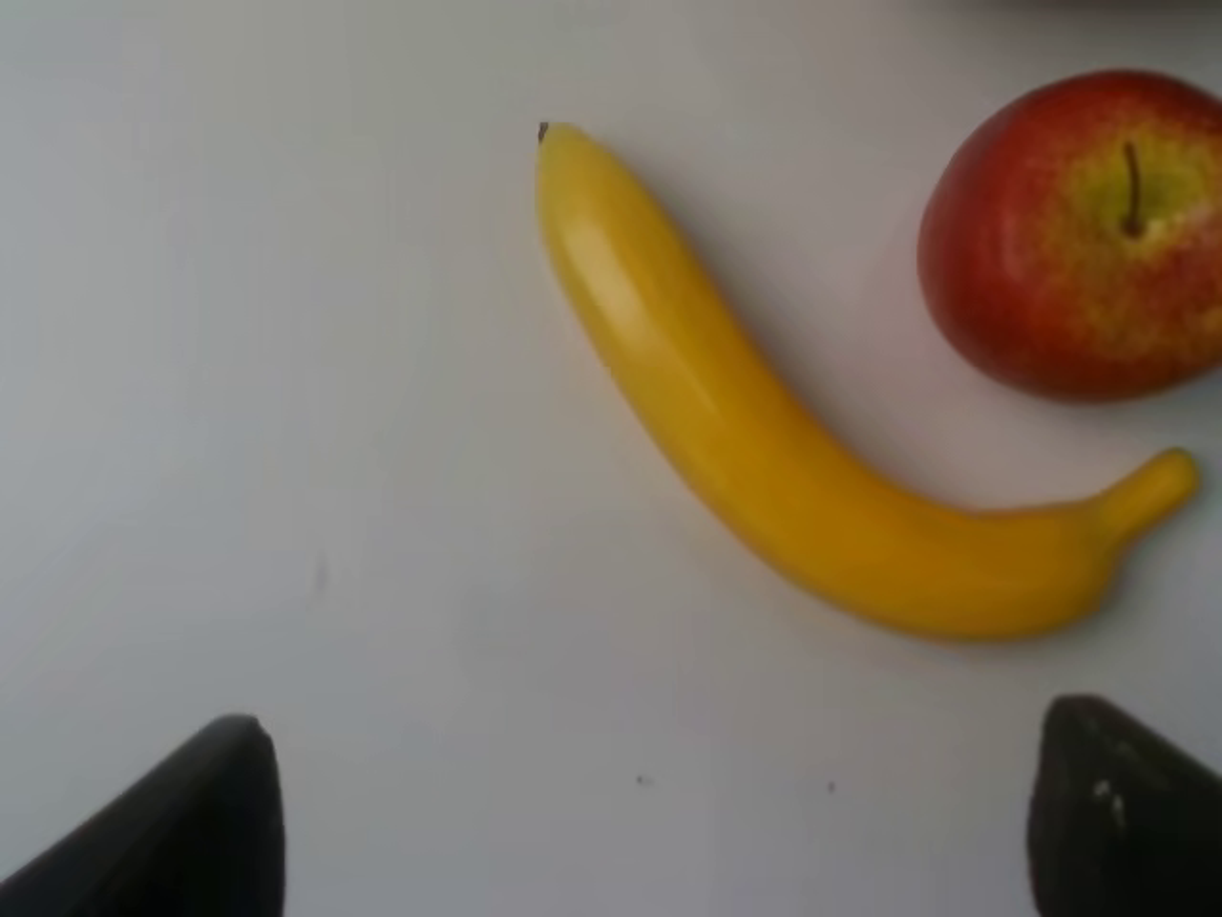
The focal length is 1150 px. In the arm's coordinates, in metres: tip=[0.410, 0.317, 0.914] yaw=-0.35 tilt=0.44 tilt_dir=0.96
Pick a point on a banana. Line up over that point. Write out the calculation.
Banana: pixel (927, 568)
Spot straight below the gripper: (550, 590)
Error right in the image ~ 0.090 m
Error up in the image ~ 0.007 m
Image right, in the arm's axes = (cos(yaw), sin(yaw)) = (cos(-0.35), sin(-0.35)) = (0.939, -0.343)
Image up, in the arm's axes = (-sin(yaw), cos(yaw)) = (0.343, 0.939)
Move = error right * image right + error up * image up = 0.090 * (0.939, -0.343) + 0.007 * (0.343, 0.939) = (0.087, -0.024) m
Goal = tip + move = (0.410, 0.317) + (0.087, -0.024) = (0.497, 0.293) m
Distance to move = sqrt(0.087**2 + (-0.024)**2) = 0.090 m
Lined up before moving (within 0.02 m)? 0.090 >= 0.02, so no
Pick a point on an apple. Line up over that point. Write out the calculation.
Apple: pixel (1072, 256)
Spot straight below the gripper: (550, 590)
Error right in the image ~ 0.113 m
Error up in the image ~ 0.078 m
Image right, in the arm's axes = (cos(yaw), sin(yaw)) = (cos(-0.35), sin(-0.35)) = (0.939, -0.343)
Image up, in the arm's axes = (-sin(yaw), cos(yaw)) = (0.343, 0.939)
Move = error right * image right + error up * image up = 0.113 * (0.939, -0.343) + 0.078 * (0.343, 0.939) = (0.133, 0.034) m
Goal = tip + move = (0.410, 0.317) + (0.133, 0.034) = (0.543, 0.351) m
Distance to move = sqrt(0.133**2 + 0.034**2) = 0.137 m
Lined up before moving (within 0.02 m)? 0.137 >= 0.02, so no
